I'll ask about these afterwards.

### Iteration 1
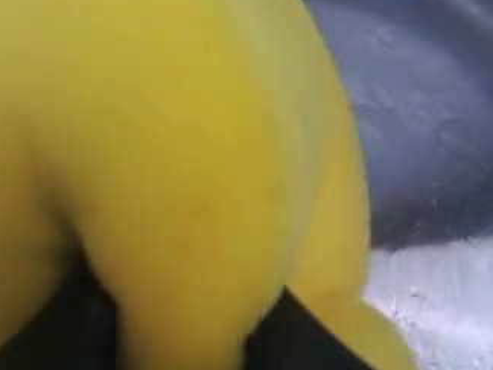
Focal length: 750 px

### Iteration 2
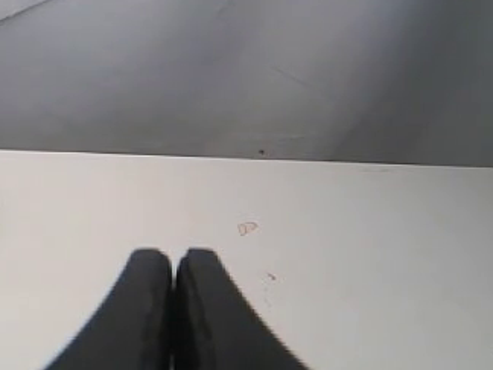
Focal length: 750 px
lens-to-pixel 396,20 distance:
95.0 cm
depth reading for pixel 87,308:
49.2 cm
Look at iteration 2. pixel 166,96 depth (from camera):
96.6 cm
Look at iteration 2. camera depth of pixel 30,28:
89.5 cm
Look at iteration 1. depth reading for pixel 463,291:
25.1 cm
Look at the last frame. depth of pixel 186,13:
91.5 cm
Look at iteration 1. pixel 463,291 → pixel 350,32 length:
10.0 cm
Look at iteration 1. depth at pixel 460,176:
26.1 cm
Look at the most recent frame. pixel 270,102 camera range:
99.0 cm
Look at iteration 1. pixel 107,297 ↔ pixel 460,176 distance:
18.2 cm
